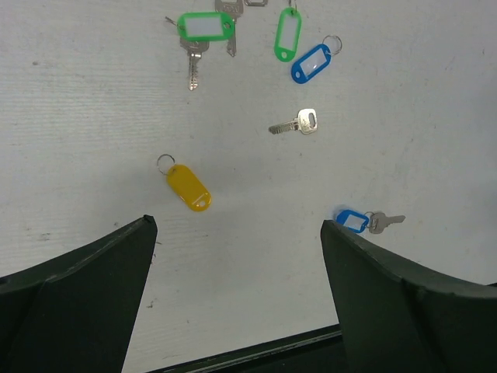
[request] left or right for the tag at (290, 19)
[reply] Right
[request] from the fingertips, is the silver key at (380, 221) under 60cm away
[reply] Yes
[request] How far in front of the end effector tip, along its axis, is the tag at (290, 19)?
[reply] 8.7in
